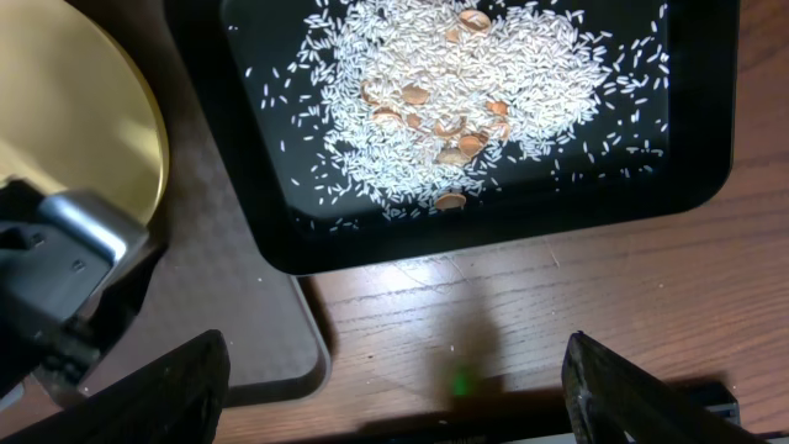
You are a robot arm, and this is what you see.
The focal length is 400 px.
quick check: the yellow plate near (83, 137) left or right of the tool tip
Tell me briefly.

Left, judging by the image.

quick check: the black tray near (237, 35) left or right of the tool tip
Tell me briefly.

Left, judging by the image.

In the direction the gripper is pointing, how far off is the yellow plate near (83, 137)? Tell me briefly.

21.3 cm more.

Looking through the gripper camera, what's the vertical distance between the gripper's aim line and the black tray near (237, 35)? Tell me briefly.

Looks like 7.3 cm up.

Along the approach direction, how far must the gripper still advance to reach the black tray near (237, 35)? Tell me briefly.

About 20.0 cm, forward only.

